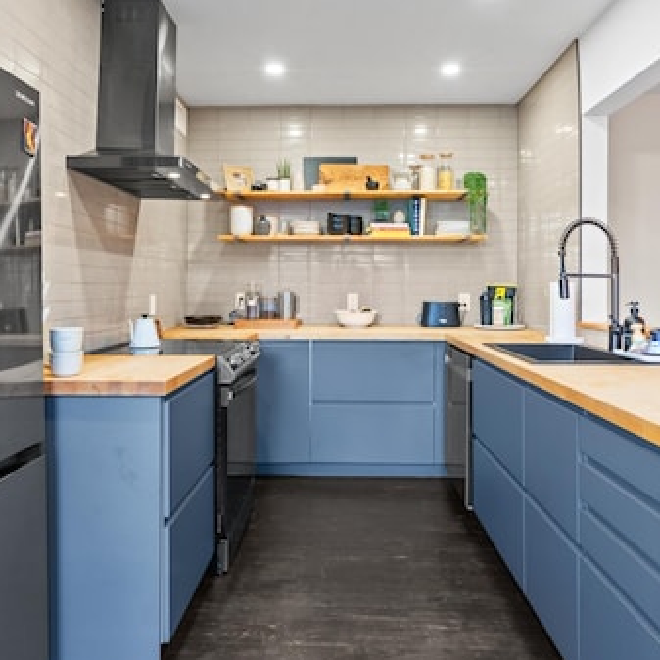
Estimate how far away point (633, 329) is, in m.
2.48
